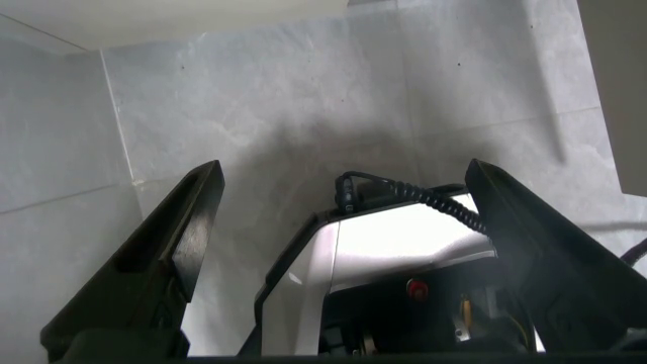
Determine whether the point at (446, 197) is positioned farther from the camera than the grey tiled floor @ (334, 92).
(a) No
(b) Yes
(a)

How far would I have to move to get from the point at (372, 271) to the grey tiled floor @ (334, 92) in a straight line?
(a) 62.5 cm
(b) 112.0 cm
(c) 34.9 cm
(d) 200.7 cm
(c)

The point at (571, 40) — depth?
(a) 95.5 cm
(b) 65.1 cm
(b)

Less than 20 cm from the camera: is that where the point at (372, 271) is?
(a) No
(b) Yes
(a)

